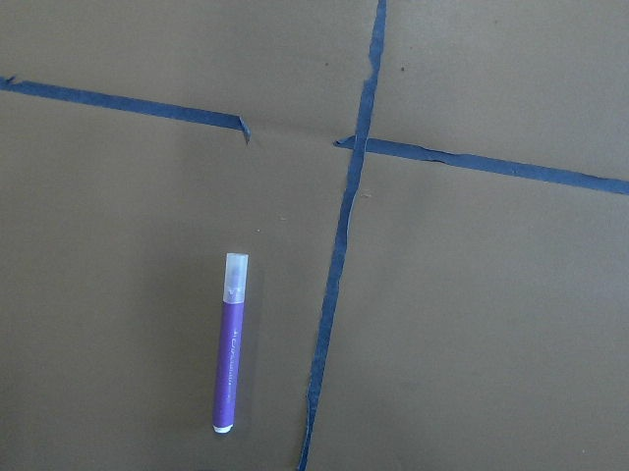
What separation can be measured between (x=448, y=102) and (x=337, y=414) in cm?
24.6

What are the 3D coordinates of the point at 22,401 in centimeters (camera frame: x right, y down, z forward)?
(-22.8, 13.1, 35.2)

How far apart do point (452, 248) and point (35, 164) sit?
31.9cm

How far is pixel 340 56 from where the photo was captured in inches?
13.01

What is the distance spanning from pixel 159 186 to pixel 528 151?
0.891 feet

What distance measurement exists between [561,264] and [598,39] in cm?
16.3

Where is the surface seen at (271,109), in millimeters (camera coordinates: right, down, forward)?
(-32, -92, 334)

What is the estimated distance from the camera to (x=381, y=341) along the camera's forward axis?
13.34 inches

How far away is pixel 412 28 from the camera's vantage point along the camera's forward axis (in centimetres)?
32.8

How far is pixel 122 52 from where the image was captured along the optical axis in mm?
337

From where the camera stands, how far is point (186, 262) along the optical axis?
342mm

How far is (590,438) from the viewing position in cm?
33.6

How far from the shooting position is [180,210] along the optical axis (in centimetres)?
34.0

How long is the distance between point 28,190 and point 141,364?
0.516 feet

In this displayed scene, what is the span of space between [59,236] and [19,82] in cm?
12.0

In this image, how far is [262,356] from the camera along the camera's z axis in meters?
0.343

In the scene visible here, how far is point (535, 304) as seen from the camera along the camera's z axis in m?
0.333

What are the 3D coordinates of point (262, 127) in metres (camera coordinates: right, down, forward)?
(-0.039, -0.079, 0.335)
